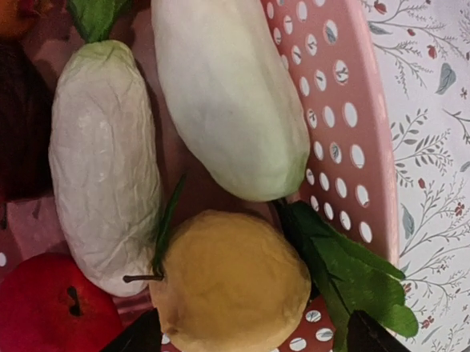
Which way, right or left in the camera view, would the green leaf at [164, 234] need to slide to close the horizontal gap with the red apple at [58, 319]?

Left

To avoid crossing, the arm entering from the image's left edge should take which object, the green leaf or the red apple?

The red apple

Picture a shutter sliding down over the image from the top. Which gets covered first: the red apple or the green leaf?

The green leaf

If the items were numbered upward starting from the bottom of the picture, which of the green leaf or the red apple gets the larger number?

The green leaf

